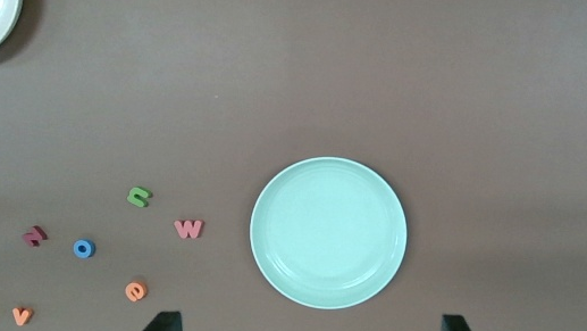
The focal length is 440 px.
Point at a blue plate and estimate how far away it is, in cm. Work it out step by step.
Position in the image: (327, 220)
Edge pixels: (250, 233), (405, 233)
Apparent size = 405 - 250 = 155 px
Real size ≈ 19.7 cm
Depth = focal length * real size / apparent size = 440 * 19.7 / 155 = 55.9 cm
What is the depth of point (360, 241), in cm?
57.2
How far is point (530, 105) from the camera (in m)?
0.543
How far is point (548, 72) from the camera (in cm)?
53.6
